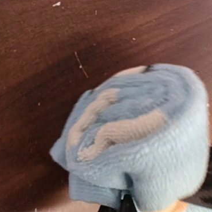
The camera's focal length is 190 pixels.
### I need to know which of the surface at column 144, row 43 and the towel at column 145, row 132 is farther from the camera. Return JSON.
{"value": "surface at column 144, row 43"}

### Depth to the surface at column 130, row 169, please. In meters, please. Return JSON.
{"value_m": 0.072}

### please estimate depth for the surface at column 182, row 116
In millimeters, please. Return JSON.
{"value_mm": 68}

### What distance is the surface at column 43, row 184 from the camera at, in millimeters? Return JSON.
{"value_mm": 112}

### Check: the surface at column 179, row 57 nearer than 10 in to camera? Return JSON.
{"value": true}

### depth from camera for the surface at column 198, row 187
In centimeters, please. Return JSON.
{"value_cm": 8.7}

